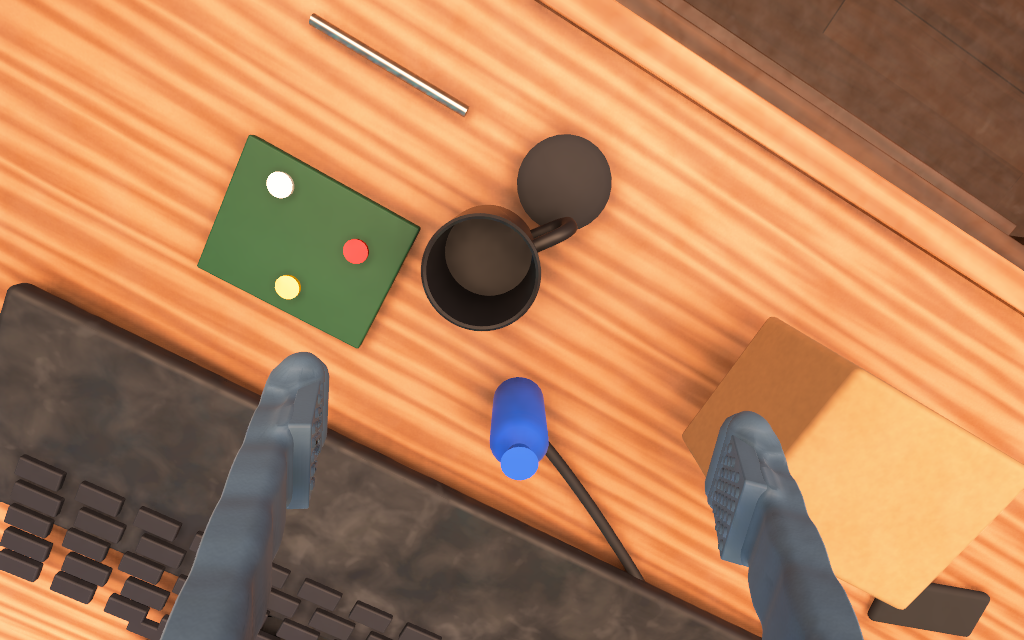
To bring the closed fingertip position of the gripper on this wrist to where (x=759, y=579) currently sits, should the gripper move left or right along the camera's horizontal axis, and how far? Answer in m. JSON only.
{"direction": "right", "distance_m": 0.054}

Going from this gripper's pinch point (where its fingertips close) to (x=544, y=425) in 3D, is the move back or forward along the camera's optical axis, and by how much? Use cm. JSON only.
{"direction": "forward", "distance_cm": 27.2}

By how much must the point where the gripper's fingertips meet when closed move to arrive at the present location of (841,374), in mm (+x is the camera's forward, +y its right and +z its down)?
(154, 202, 0)

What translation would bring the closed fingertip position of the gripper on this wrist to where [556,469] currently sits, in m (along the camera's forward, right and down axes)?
(0.370, 0.043, 0.120)

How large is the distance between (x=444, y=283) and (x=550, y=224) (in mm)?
102

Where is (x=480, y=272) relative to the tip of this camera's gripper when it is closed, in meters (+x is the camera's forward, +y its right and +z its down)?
(0.303, -0.032, -0.078)

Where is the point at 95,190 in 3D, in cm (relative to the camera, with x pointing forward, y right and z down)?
(46.4, -36.8, -11.4)

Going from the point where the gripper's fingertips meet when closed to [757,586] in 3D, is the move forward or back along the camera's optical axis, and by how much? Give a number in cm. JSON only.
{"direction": "back", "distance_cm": 5.2}

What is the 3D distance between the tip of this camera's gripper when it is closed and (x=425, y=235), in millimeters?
330

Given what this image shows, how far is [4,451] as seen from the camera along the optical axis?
19.75 inches

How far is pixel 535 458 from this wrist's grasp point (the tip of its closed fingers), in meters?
0.248

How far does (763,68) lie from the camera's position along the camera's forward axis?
0.532 m

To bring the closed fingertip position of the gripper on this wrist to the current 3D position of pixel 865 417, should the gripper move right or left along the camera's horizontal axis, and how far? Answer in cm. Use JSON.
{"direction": "right", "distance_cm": 21.6}

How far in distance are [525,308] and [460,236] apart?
11.1cm

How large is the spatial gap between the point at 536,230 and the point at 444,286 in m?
0.091

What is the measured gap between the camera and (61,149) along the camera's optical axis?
0.454 meters

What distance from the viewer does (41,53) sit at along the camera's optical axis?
0.432m

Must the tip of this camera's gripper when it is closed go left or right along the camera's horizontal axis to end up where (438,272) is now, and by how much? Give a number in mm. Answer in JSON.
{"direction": "left", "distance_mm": 65}

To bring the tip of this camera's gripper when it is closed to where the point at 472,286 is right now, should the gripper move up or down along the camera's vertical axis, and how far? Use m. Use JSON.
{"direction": "up", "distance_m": 0.065}

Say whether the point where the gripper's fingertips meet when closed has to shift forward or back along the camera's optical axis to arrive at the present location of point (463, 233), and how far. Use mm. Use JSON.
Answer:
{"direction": "forward", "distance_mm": 293}
